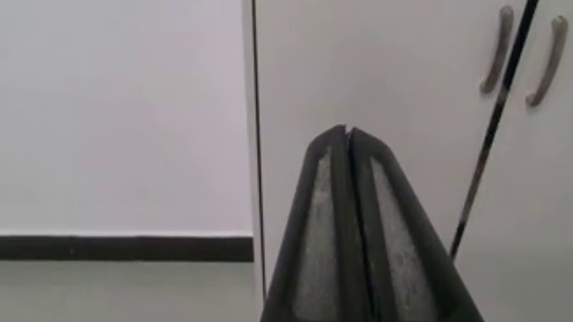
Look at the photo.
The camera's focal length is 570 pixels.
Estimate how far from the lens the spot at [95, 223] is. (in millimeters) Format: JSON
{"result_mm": 1059}

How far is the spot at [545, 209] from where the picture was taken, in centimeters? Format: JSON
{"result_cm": 65.6}

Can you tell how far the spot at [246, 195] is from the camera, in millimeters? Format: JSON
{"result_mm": 1013}

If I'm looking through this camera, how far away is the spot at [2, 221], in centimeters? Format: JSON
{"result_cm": 105.6}

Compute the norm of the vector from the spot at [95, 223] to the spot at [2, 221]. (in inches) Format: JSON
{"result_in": 6.6}

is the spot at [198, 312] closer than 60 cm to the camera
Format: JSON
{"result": false}

